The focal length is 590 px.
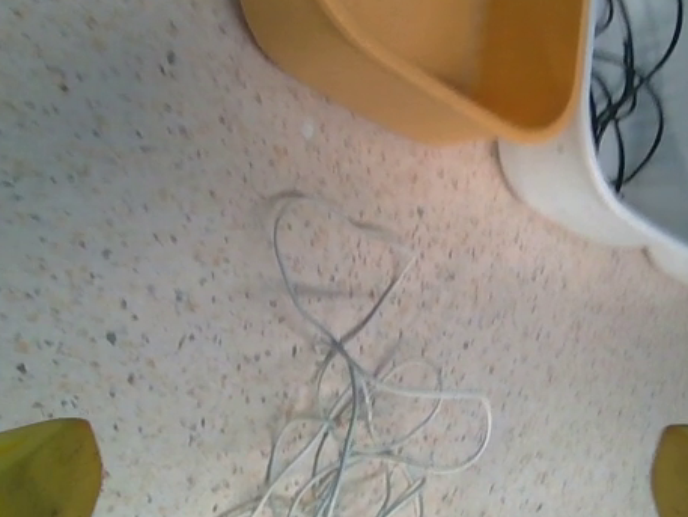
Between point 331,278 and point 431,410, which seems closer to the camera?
point 331,278

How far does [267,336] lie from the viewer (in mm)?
237

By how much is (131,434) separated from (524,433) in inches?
8.55

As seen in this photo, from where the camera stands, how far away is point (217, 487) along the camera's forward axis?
221 mm

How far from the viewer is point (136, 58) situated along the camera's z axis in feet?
0.70

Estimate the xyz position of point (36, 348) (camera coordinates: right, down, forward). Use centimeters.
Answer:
(-9.7, 2.8, 18.9)

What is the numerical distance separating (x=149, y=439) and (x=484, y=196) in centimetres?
20.8

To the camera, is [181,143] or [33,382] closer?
[33,382]

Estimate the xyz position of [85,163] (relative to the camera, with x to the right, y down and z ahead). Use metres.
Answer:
(-0.088, -0.032, 0.200)

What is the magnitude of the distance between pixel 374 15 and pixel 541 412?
237mm

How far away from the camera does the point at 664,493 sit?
90 mm

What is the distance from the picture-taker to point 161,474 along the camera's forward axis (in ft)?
0.69

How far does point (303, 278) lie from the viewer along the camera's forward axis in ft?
0.82

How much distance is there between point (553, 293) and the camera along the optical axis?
0.35 m

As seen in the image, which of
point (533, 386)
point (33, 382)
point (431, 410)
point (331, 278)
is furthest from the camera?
point (533, 386)

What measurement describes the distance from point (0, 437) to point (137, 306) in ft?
0.40

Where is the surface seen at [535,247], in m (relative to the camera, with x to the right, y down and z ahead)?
(0.115, -0.006, 0.346)

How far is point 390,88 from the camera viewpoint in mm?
220

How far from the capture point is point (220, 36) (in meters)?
0.23

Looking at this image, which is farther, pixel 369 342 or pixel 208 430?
pixel 369 342

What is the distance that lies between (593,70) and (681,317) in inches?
8.22

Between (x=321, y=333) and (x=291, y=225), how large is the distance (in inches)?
1.89

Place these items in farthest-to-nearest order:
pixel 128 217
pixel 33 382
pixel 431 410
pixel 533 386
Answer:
pixel 533 386 → pixel 431 410 → pixel 128 217 → pixel 33 382
